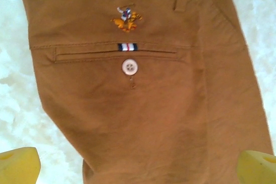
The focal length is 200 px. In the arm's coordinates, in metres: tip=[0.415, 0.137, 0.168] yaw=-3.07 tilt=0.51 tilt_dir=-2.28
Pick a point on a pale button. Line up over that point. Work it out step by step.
Pale button: at (129, 66)
Where the gripper would land: (100, 114)
Offset right in the image: about 0.030 m
Offset up in the image: about 0.042 m
Image right, in the arm's axes = (cos(yaw), sin(yaw)) = (cos(-3.07), sin(-3.07)) = (-0.997, -0.072)
Image up, in the arm's axes = (-sin(yaw), cos(yaw)) = (0.072, -0.997)
Move = offset right * image right + offset up * image up = 0.030 * (-0.997, -0.072) + 0.042 * (0.072, -0.997) = (-0.027, -0.044) m
Goal = tip + move = (0.415, 0.137) + (-0.027, -0.044) = (0.388, 0.093) m
Distance to move = sqrt((-0.027)^2 + (-0.044)^2) = 0.052 m
Already lined up (within 0.02 m)? 0.052 >= 0.02, so no
